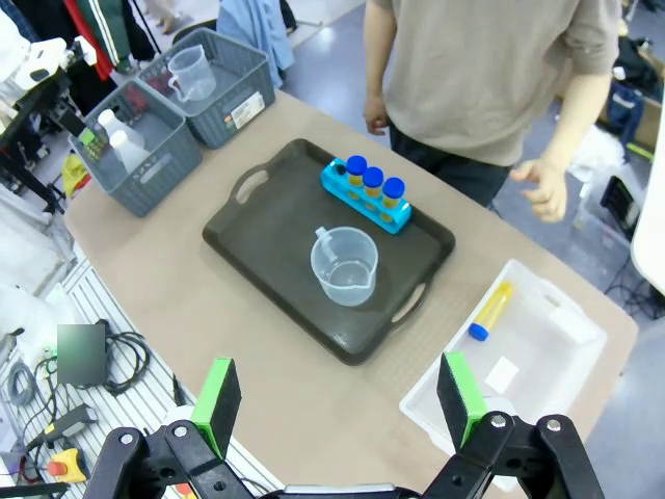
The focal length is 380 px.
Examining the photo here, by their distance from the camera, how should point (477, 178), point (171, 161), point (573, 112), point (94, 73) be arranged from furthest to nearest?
point (94, 73) > point (477, 178) > point (171, 161) > point (573, 112)

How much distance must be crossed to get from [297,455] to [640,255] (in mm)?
758

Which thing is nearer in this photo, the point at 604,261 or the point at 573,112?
the point at 573,112

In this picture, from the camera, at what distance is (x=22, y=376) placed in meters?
0.768

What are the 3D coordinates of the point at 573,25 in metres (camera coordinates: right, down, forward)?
(0.364, -0.351, 0.410)

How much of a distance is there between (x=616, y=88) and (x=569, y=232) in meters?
0.906

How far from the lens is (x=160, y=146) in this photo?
2.172 feet

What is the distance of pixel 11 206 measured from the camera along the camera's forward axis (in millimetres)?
1577

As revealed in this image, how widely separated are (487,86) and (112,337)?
0.945 m

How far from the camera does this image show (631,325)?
0.538 meters

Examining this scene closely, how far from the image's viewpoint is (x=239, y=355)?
0.617 metres

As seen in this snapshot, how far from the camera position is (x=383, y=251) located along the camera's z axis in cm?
65.4

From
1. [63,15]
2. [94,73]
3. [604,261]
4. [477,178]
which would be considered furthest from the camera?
[604,261]

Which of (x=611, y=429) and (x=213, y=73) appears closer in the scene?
(x=213, y=73)

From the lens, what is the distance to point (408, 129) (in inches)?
30.62

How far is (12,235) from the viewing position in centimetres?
141.7

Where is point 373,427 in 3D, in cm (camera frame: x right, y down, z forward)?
(6.3, 26.7, 54.6)

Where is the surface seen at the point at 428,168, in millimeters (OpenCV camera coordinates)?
(226, -208, 859)

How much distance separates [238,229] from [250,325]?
7.53 inches

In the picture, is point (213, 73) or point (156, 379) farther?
point (213, 73)

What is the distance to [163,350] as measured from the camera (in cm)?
63.4

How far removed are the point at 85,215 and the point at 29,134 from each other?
2226 millimetres

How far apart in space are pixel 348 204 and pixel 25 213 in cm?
213.1
